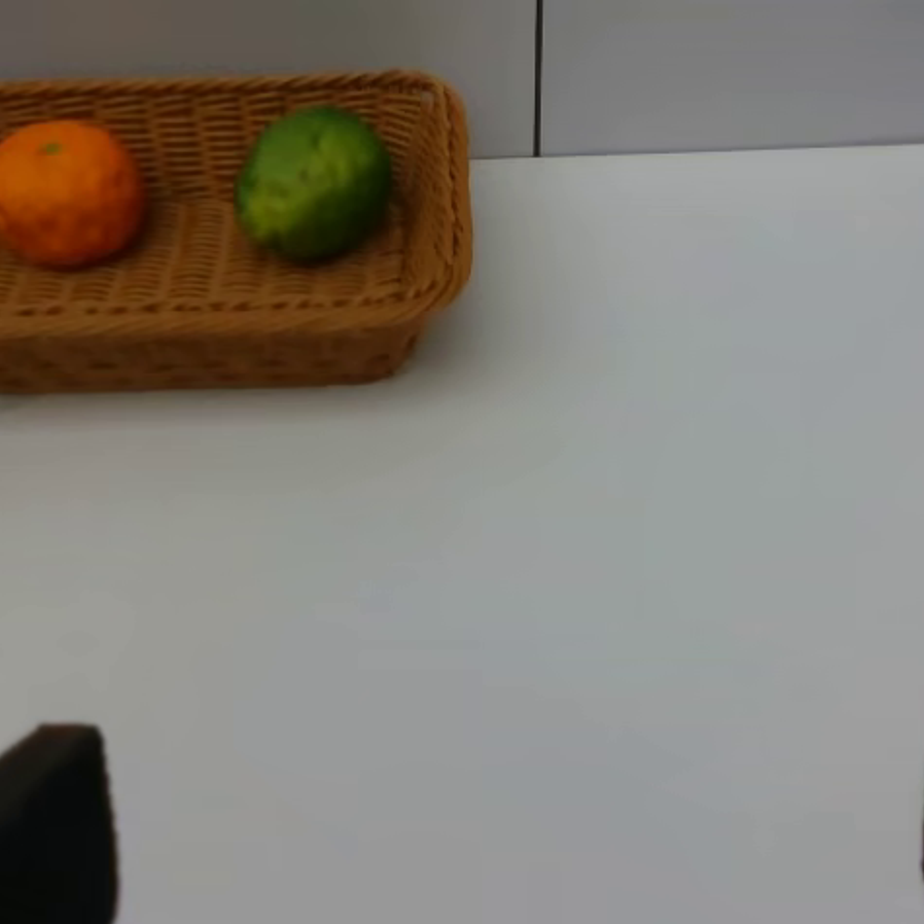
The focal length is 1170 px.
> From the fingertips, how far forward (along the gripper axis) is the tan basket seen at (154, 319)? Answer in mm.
371 mm
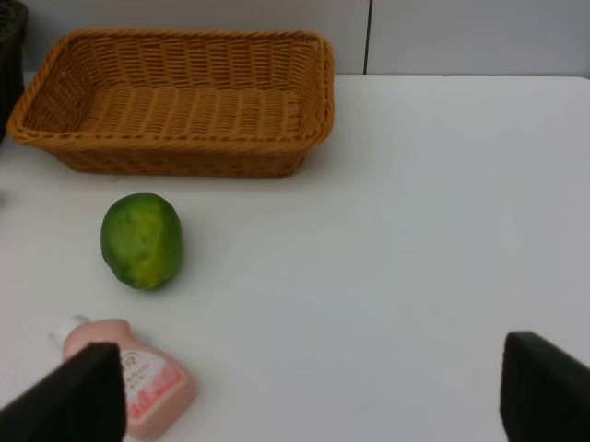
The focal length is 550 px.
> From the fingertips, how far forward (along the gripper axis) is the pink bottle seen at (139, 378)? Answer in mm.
184 mm
